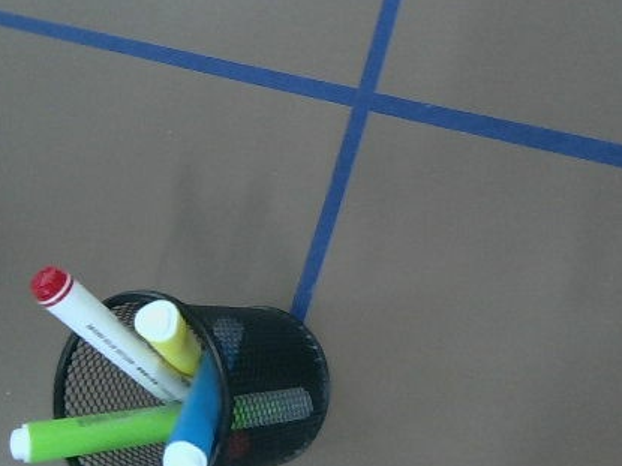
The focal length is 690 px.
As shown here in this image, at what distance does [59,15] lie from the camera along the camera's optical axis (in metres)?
0.477

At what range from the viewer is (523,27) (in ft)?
1.079

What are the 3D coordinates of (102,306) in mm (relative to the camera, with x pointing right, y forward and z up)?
(-85, 288, -30)

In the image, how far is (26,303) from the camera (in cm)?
45.9

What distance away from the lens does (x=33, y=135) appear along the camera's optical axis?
1.556 ft

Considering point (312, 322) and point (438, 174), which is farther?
point (312, 322)

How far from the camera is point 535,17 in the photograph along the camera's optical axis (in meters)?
0.327

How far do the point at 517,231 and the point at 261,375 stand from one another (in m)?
0.135

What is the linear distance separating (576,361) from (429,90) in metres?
0.149

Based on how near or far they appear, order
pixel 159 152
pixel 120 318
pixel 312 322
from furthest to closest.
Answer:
pixel 159 152
pixel 312 322
pixel 120 318

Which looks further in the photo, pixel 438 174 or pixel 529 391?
pixel 438 174

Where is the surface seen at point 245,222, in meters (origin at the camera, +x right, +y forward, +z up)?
(-0.037, 0.388, 0.006)

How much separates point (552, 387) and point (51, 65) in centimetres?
37.6

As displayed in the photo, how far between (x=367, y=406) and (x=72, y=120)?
27.0 centimetres

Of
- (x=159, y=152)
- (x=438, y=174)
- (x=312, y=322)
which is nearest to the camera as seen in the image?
(x=438, y=174)

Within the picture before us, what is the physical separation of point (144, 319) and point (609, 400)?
19.7cm

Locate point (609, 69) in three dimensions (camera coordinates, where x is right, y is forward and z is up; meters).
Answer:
(0.135, 0.308, 0.074)

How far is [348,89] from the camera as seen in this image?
14.51 inches

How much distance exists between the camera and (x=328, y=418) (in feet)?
1.151

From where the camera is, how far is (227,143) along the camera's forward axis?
0.401 m

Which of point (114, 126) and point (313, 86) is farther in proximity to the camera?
point (114, 126)

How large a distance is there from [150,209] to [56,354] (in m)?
0.112

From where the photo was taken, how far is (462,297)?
327 millimetres
